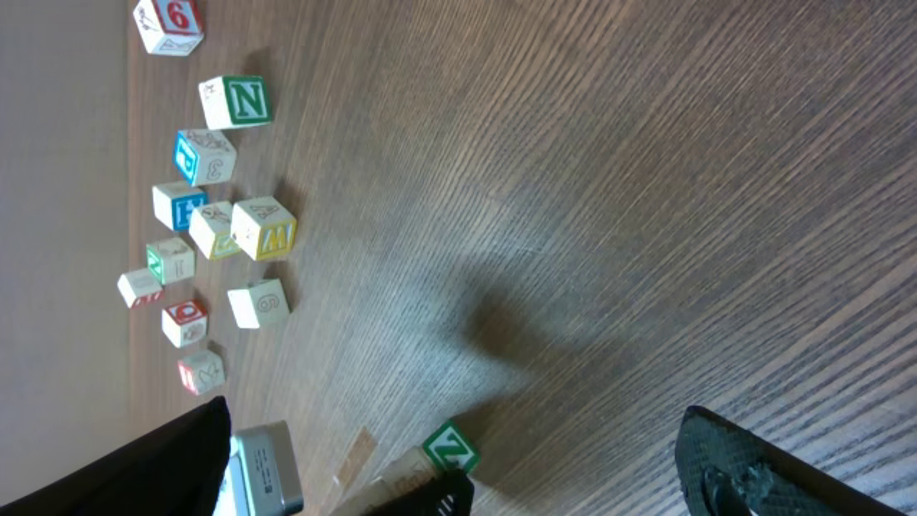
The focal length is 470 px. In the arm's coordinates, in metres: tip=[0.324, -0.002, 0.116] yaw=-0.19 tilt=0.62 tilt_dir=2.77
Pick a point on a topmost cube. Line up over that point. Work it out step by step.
Topmost cube: pixel (166, 30)
Where the gripper would land: (632, 262)
Error right in the picture: about -0.316 m
Error up in the picture: about 0.110 m
Picture right, in the arm's axes = (cos(yaw), sin(yaw)) = (cos(-0.19), sin(-0.19)) = (0.982, -0.189)
Picture up, in the arm's axes = (-sin(yaw), cos(yaw)) = (0.189, 0.982)
Move = error right * picture right + error up * picture up = -0.316 * (0.982, -0.189) + 0.110 * (0.189, 0.982) = (-0.290, 0.168) m
New position = tip + move = (0.324, -0.002) + (-0.290, 0.168) = (0.034, 0.166) m
Length of the move = sqrt((-0.290)^2 + 0.168^2) = 0.335 m
Lined up before moving (within 0.02 m)? 0.335 >= 0.02, so no
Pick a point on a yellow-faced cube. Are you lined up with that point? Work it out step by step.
Yellow-faced cube: pixel (262, 230)
Where the gripper would land: (632, 262)
Error right in the picture: about -0.228 m
Error up in the picture: about -0.016 m, after correcting for the viewing angle (in raw pixels, the point is above the landing spot)
Picture right, in the arm's axes = (cos(yaw), sin(yaw)) = (cos(-0.19), sin(-0.19)) = (0.982, -0.189)
Picture up, in the arm's axes = (-sin(yaw), cos(yaw)) = (0.189, 0.982)
Move = error right * picture right + error up * picture up = -0.228 * (0.982, -0.189) + (-0.016) * (0.189, 0.982) = (-0.227, 0.027) m
New position = tip + move = (0.324, -0.002) + (-0.227, 0.027) = (0.097, 0.025) m
Length of the move = sqrt((-0.227)^2 + 0.027^2) = 0.229 m
Lined up (within 0.02 m)? 0.229 >= 0.02, so no
